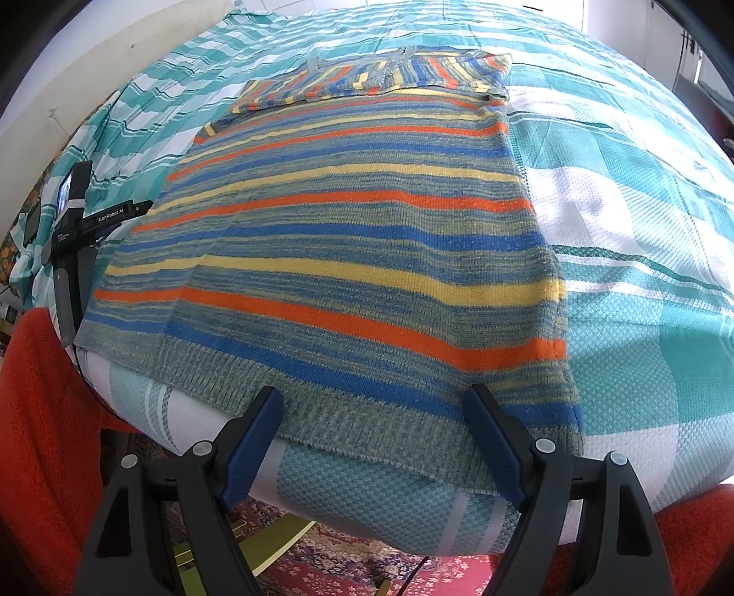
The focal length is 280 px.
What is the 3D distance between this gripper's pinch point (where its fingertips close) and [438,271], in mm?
65

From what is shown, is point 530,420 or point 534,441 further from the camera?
point 530,420

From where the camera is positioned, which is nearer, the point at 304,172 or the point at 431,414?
the point at 431,414

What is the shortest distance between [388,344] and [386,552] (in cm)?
59.1

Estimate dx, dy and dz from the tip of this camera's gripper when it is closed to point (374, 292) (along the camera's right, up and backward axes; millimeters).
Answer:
(0, 47, -1)

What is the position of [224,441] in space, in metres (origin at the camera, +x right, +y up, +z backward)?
(-0.046, -0.039, -0.074)

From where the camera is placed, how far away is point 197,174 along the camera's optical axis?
23.0cm

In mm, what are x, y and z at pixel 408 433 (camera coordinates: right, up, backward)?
(14, -44, -99)

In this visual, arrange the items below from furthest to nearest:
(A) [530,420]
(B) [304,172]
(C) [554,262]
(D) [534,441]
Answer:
1. (B) [304,172]
2. (C) [554,262]
3. (A) [530,420]
4. (D) [534,441]

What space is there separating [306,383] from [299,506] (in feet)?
0.185

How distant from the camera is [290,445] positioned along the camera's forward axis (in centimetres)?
10.3

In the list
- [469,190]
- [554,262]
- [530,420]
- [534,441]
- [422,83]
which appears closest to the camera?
[534,441]

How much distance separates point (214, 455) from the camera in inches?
2.62

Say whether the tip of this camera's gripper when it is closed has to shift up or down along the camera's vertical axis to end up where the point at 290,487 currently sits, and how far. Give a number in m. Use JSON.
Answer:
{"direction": "down", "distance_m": 0.034}

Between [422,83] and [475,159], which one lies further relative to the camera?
[422,83]

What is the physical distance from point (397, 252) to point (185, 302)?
5.20 inches

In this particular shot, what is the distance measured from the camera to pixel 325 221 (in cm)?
15.4

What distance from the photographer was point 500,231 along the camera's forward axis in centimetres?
13.1

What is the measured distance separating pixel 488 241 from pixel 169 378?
18.5cm

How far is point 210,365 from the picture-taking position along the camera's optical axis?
12.7 centimetres

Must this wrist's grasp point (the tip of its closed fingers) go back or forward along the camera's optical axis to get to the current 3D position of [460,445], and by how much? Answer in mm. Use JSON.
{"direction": "back", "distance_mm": 34}

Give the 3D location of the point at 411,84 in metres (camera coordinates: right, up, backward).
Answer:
(0.044, 0.253, -0.230)

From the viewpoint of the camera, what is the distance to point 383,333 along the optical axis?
12.2 centimetres

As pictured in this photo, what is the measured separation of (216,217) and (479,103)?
0.850 ft

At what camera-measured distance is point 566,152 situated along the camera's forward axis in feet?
0.483

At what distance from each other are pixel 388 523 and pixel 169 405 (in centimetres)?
12.6

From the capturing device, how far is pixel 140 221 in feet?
0.747
